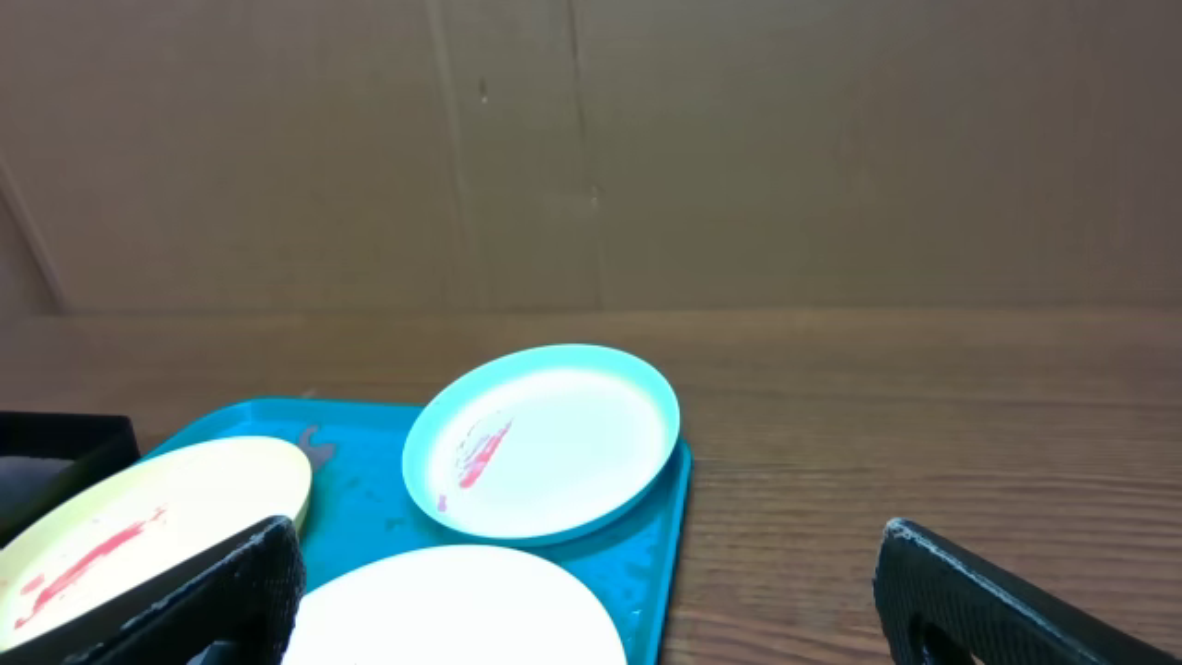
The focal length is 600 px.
Q: Could you estimate how far the light blue plate seen at [545, 444] is from the camera? Measure in centimetres. Digits only.
A: 41.7
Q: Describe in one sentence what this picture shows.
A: A gripper's two dark jaws are open above a brown wood-grain surface, where three plates, two of them with red or pink smears, sit on or around a blue tray.
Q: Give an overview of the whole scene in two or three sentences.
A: A blue tray rests on a brown wood-grain surface, with a light blue plate, a pale yellow plate and a white plate on or around it; the light blue and pale yellow ones have reddish-pink smears. Part of a black box-like object shows at the left edge, and a plain brown panel stands behind the surface. Two dark, ridged gripper jaws reach in from the bottom of the view, and the right side of the surface is otherwise empty.
